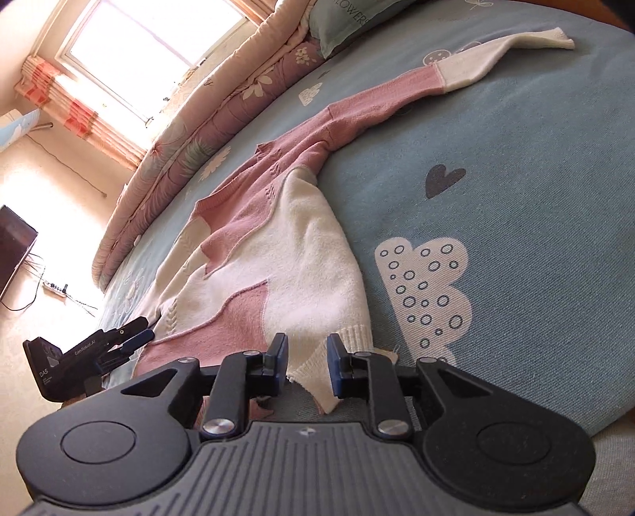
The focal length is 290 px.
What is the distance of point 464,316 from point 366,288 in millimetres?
88

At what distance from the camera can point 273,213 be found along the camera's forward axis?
377mm

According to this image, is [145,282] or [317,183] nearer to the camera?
[317,183]

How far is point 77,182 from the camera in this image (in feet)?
6.72

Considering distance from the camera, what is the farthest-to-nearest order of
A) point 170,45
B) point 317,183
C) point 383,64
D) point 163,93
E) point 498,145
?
1. point 163,93
2. point 170,45
3. point 383,64
4. point 317,183
5. point 498,145

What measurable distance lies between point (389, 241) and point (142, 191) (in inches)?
45.99

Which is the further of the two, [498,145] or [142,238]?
[142,238]

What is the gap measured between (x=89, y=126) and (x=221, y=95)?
2.17 metres

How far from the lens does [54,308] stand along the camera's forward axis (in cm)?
147.4

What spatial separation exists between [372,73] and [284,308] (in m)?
0.48

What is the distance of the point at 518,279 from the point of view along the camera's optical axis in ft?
0.50

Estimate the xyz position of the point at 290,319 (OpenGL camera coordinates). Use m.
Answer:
(-0.014, -0.038, -0.238)

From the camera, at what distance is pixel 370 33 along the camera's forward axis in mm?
621

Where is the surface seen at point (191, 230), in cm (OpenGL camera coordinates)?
(-23.1, 8.4, -55.4)

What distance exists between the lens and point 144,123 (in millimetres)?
2260

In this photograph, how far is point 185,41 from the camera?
1.80 m

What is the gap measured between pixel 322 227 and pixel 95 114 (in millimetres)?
2829

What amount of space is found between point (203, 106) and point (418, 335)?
3.311 feet

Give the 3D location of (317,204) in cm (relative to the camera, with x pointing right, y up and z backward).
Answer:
(1.0, 7.0, -29.8)

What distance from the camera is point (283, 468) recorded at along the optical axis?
0.04 meters

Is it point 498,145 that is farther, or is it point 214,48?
point 214,48

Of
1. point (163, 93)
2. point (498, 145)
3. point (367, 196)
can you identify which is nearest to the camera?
point (498, 145)

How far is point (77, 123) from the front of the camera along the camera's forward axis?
1.88 metres
